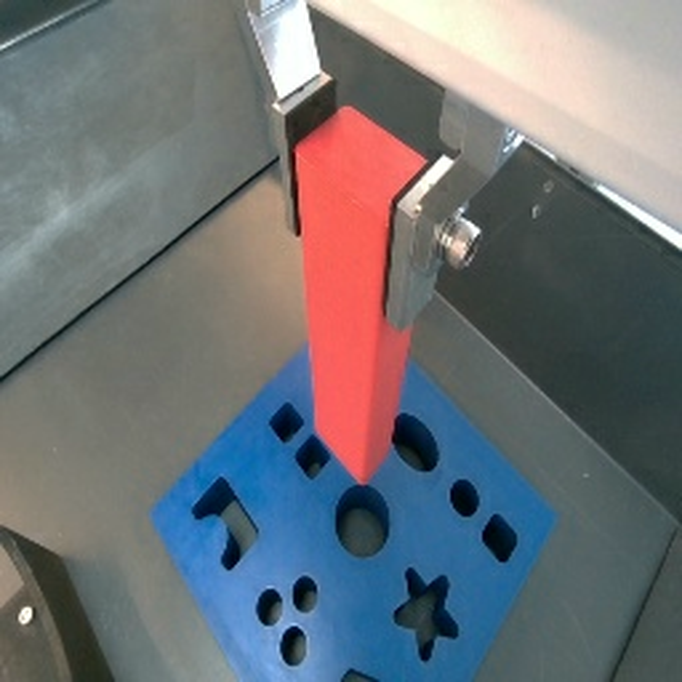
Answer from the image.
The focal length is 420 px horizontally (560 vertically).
1. What is the depth value of pixel (x=318, y=163) (inches)? Just the number.
5.0
2. How far into the scene is pixel (x=563, y=574), counting from the camera (inches)? Just the number.
13.7
3. how far apart pixel (x=70, y=456) and pixel (x=504, y=139)
Use inches. Just the number.
17.1
4. Estimate the camera's range to pixel (x=523, y=307). Use inches. Just the number.
15.9
5. What is the distance between the camera and pixel (x=651, y=395) (inches)? Just the number.
13.5
6. Find the distance between pixel (x=438, y=470) and the camera. Use inches. Just the number.
13.3
7. From where this photo was taken, how far away is pixel (x=70, y=456) (inches)? Just the number.
15.6
